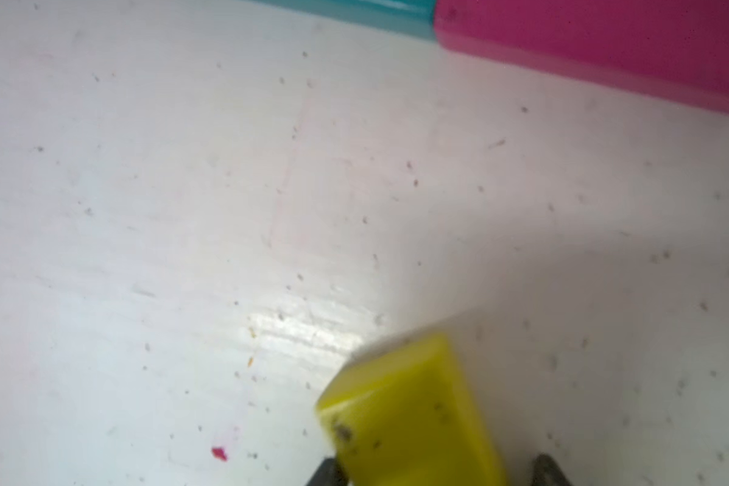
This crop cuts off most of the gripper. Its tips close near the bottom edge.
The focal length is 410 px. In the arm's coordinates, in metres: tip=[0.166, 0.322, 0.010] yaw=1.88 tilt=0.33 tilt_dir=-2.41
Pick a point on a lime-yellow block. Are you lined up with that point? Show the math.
Lime-yellow block: at (412, 421)
Spot straight below the gripper: (428, 480)
Error right in the picture ≈ -0.002 m
Error up in the picture ≈ 0.021 m
Picture right, in the arm's axes = (cos(yaw), sin(yaw)) = (cos(1.88), sin(1.88)) = (-0.304, 0.953)
Picture up, in the arm's axes = (-sin(yaw), cos(yaw)) = (-0.953, -0.304)
Move = error right × picture right + error up × picture up = -0.002 × (-0.304, 0.953) + 0.021 × (-0.953, -0.304) = (-0.019, -0.008) m
New position = tip + move = (0.166, 0.322) + (-0.019, -0.008) = (0.147, 0.314) m
Length of the move = √((-0.019)² + (-0.008)²) = 0.021 m
Lined up (within 0.02 m)? 0.021 ≥ 0.02, so no
